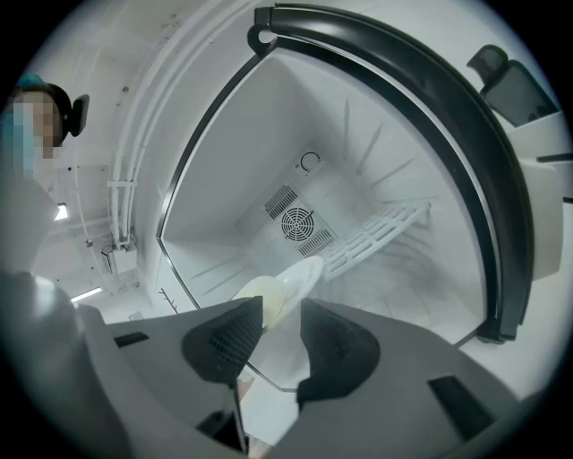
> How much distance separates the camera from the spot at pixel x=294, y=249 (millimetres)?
The spot at pixel x=294, y=249 sits about 349mm away.
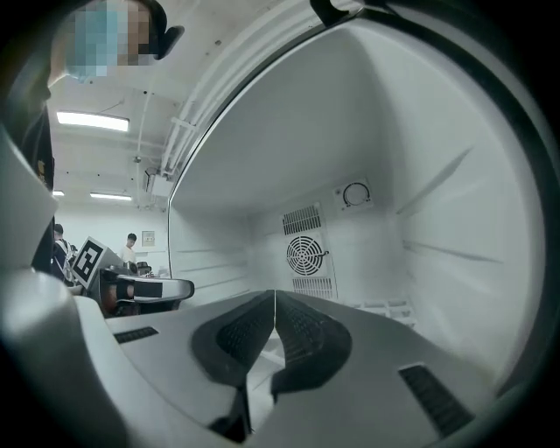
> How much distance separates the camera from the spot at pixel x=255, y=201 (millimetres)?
The spot at pixel x=255, y=201 sits about 300mm away.
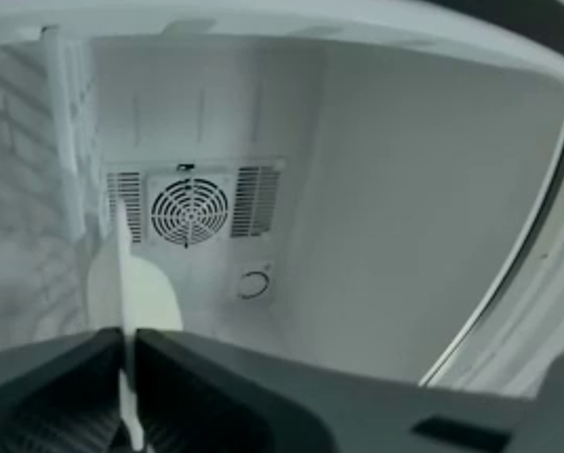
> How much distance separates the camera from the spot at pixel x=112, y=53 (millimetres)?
The spot at pixel x=112, y=53 sits about 208mm away.
